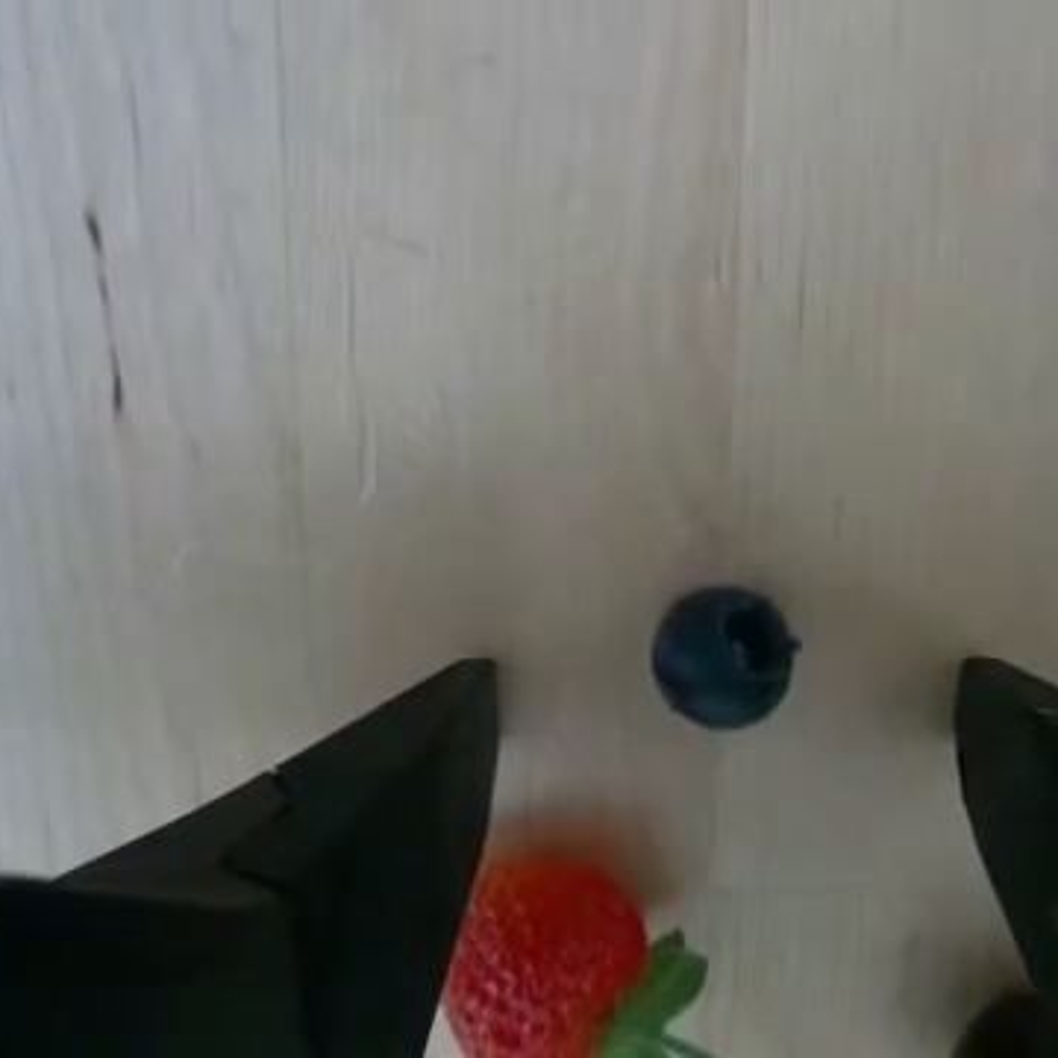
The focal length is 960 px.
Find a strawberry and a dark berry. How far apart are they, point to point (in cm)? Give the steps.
Strawberry: pixel (545, 962), depth ≈ 10.1 cm
Dark berry: pixel (724, 653), depth ≈ 10.0 cm
Offset across the image ≈ 3.8 cm
Depth offset = 10.1 - 10.0 = 0.1 cm
Total distance = √(offset across the image² + depth offset²) = √(3.8² + 0.1²) = 3.8 cm
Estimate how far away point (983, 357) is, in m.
0.099
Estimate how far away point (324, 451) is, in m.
0.100
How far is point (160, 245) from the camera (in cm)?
9.6
